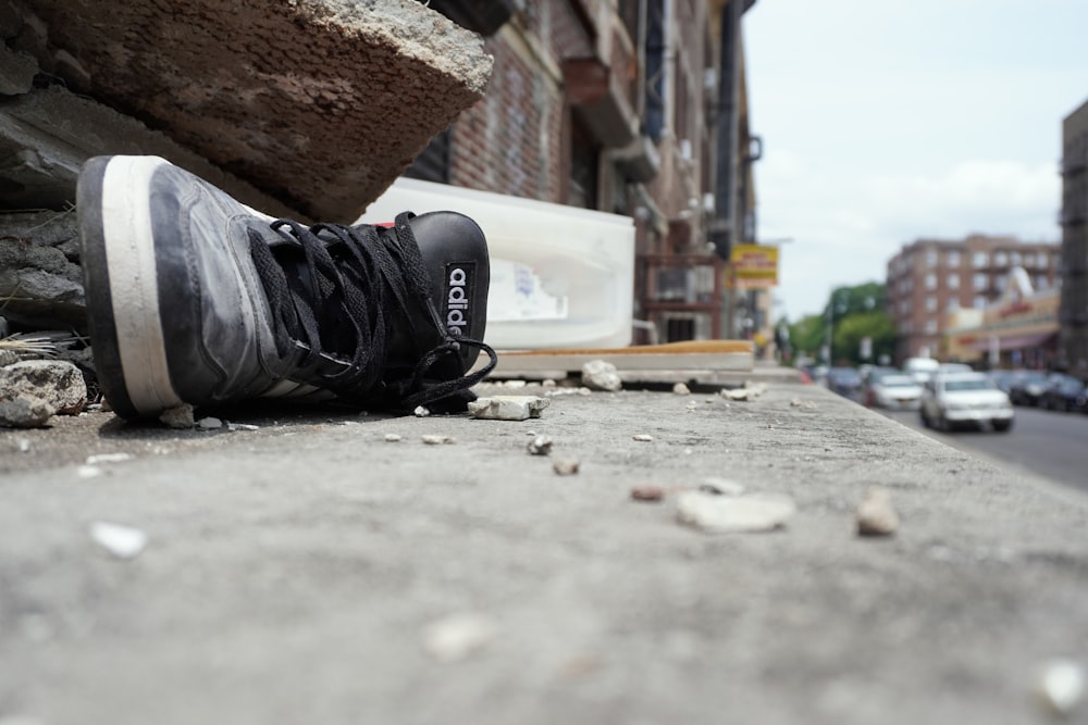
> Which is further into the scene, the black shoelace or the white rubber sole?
The black shoelace
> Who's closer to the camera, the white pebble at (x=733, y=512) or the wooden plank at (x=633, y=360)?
The white pebble
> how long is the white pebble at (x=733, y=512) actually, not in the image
32 millimetres
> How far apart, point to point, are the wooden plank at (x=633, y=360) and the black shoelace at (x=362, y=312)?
345 millimetres
